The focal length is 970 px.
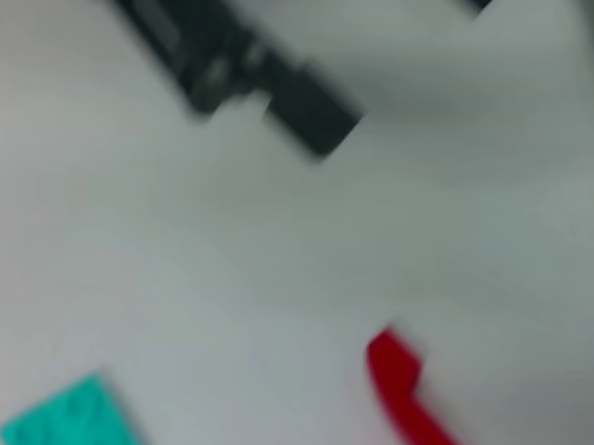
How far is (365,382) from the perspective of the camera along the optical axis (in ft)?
0.969

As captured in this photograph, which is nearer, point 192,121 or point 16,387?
point 16,387

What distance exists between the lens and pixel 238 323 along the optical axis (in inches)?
12.02

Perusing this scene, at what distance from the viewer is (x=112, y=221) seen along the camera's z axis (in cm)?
32.3

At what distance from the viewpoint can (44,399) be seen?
0.295 metres

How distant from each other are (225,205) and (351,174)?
44 millimetres

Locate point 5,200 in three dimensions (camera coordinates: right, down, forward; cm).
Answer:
(-9.5, -0.7, 32.8)

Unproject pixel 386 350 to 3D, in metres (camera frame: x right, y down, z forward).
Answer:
(0.026, 0.038, 0.287)

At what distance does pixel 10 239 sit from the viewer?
321 millimetres

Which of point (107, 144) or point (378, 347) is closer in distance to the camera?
point (378, 347)

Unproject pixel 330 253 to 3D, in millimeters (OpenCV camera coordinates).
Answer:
(11, 10, 316)

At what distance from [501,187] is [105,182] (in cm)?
13.3

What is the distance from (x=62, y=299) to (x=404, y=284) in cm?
10.7

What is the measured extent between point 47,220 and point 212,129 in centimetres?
6.2

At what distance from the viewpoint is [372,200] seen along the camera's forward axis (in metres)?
0.326

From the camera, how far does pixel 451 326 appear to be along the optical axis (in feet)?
0.995

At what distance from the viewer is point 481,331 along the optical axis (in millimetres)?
302

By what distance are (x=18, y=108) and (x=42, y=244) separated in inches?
2.16

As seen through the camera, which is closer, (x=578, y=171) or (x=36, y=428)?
(x=36, y=428)

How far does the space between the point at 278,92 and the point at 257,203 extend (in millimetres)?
117

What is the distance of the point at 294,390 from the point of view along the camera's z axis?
294mm
